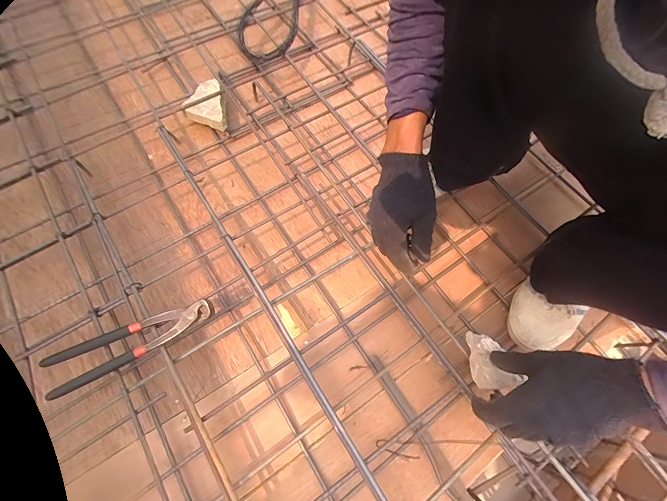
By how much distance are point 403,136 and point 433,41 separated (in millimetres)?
109

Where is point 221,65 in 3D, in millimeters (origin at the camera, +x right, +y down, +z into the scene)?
(-265, -438, 722)

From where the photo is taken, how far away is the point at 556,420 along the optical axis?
301 mm

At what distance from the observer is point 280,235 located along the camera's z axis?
551 mm

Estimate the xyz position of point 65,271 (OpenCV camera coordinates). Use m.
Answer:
(-0.460, 0.036, 0.524)

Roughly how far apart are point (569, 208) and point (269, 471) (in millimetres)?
693

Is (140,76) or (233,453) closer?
(233,453)

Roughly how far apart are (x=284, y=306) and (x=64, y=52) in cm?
77.2

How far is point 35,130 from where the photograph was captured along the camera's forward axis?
2.067ft

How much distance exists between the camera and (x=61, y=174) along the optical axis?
579mm

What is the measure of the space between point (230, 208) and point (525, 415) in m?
0.523

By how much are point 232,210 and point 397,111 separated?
33.1 cm

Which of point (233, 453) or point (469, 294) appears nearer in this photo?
point (233, 453)

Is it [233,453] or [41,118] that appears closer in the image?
[233,453]

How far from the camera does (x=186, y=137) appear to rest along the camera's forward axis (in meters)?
0.630

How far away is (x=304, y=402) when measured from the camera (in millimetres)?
440

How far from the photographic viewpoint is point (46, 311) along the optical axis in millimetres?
473

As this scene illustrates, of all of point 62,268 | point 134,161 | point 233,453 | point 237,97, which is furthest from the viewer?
point 237,97

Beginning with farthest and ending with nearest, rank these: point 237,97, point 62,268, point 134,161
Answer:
point 237,97 > point 134,161 > point 62,268

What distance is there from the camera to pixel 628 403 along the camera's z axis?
268mm

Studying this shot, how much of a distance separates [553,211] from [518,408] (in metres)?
0.438

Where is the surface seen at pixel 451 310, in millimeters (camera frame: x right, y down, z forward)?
(187, 95, 482)

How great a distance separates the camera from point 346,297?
513 mm
